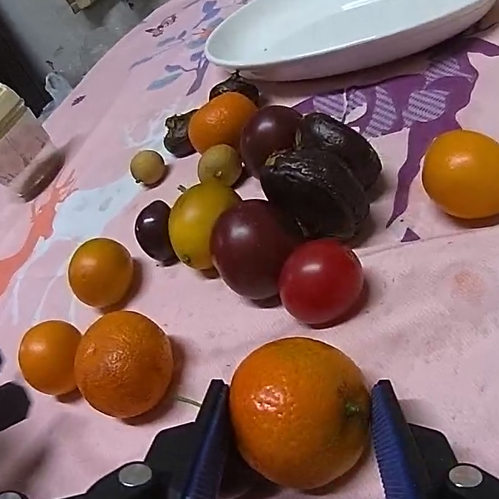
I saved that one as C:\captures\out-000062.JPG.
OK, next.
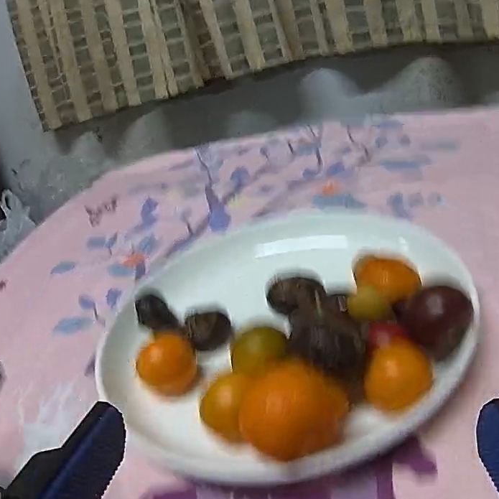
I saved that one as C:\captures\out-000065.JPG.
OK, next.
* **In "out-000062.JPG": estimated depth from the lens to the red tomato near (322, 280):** 149 millimetres.
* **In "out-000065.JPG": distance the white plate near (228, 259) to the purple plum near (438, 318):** 213 millimetres.
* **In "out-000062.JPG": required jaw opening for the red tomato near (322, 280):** 31 millimetres.
